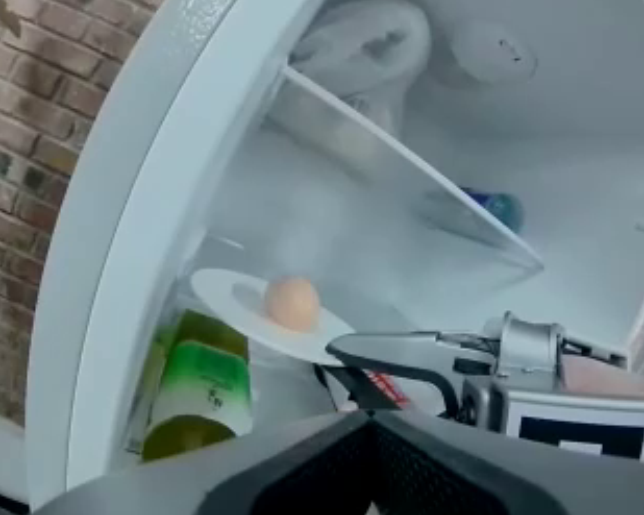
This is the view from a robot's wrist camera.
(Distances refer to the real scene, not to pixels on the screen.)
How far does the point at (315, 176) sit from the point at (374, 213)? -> Just about 13.2cm.
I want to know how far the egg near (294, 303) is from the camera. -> The depth is 24.3cm.
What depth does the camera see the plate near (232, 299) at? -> Depth: 24.0cm.
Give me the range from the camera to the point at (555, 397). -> Around 8.0cm.
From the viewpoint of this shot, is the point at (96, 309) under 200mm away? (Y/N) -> Y
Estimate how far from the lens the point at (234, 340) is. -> It's about 35.9cm away.
